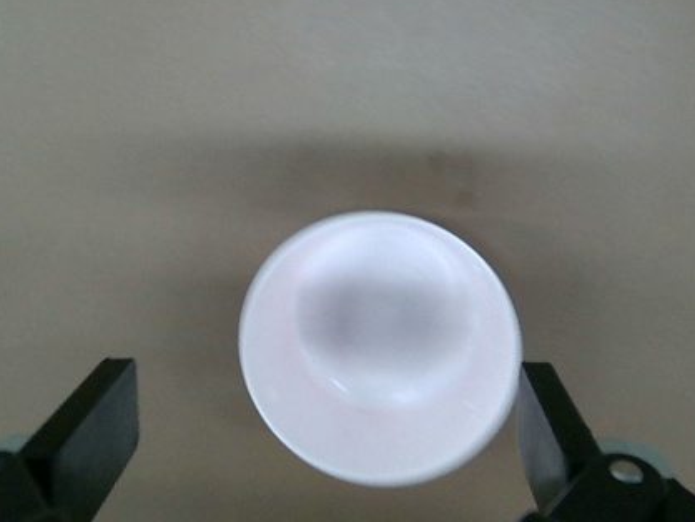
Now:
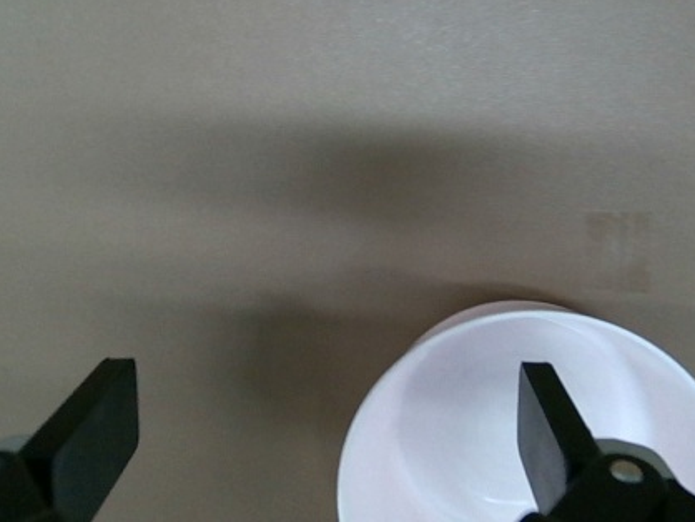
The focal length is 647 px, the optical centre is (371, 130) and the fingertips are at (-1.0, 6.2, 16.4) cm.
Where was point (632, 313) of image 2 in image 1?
[462, 224]
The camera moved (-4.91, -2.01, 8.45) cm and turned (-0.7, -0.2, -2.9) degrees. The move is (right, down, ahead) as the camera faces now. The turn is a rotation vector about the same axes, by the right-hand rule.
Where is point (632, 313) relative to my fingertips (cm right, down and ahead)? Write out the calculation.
Match in image 1: (462, 224)
Lens distortion: small
With the camera's turn undone = (462, 224) rotated by (0.7, 0.2, 2.9) degrees = (459, 221)
Parallax in x = 459 − 632 = -173 px
Pixels from centre = 459 − 371 = 88 px
Depth = (focal length × move right − pixels from centre × move ahead) / parallax = (647 × (-4.91) − 88 × 8.45) / (-173) = (-3176.77 − 743.6) / (-173) = -3920.37 / (-173) = 22.7 cm
Right of the camera ≈ 9.3 cm
Down from the camera ≈ 6.5 cm
From the fingertips = (right, down, depth) − fingertips = (9.3, 6.5, 22.7) − (-1.0, 6.2, 16.4) = (10.3, 0.3, 6.3) cm
Is that point where the fingertips would close? no
